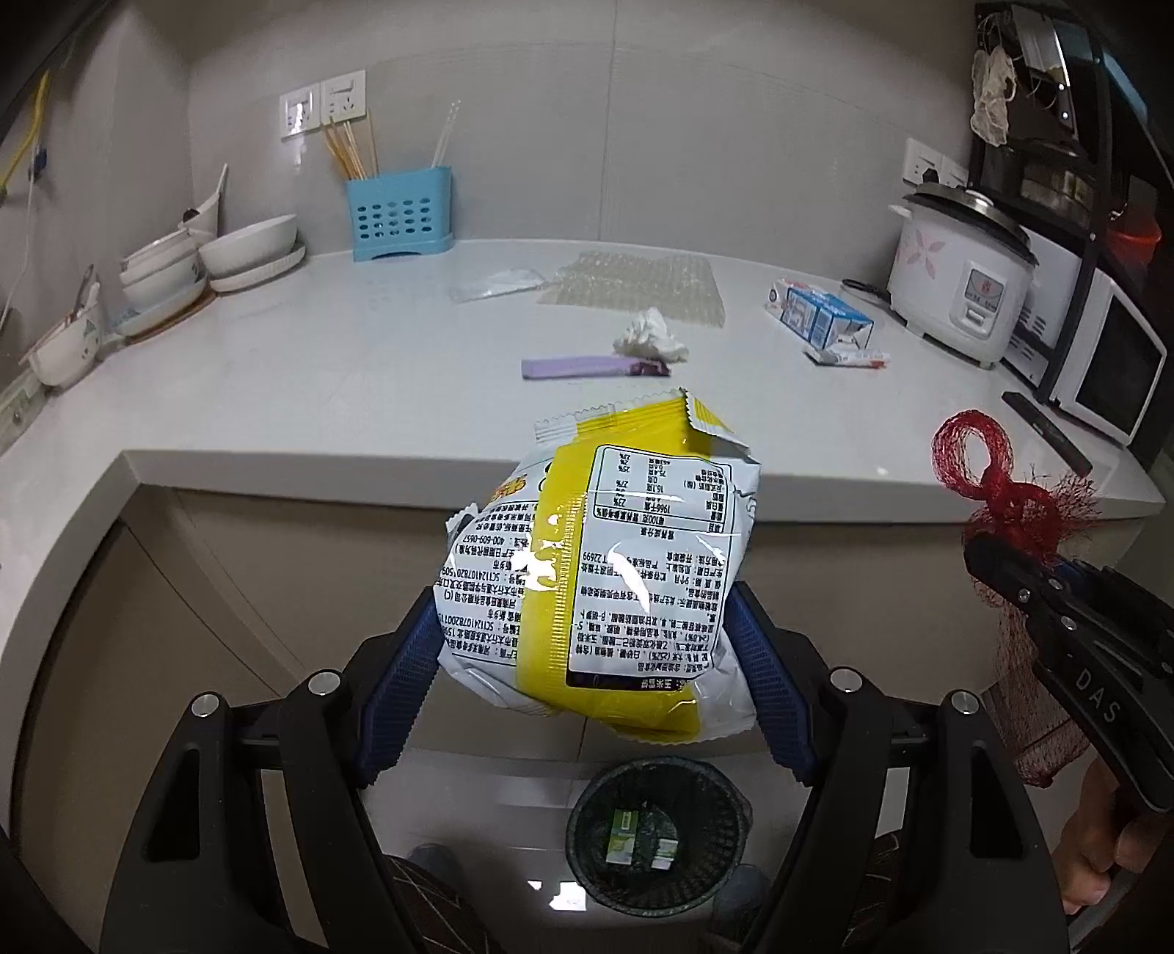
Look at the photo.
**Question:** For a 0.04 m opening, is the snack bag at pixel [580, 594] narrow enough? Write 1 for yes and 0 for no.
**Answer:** 0

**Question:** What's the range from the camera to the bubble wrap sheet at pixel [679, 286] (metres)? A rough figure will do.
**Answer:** 0.46

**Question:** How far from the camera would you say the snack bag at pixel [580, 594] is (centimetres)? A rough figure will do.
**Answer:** 10

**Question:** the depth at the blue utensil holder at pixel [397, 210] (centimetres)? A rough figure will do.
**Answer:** 52

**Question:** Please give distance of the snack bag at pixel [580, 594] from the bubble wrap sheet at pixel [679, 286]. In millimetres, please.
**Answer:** 450

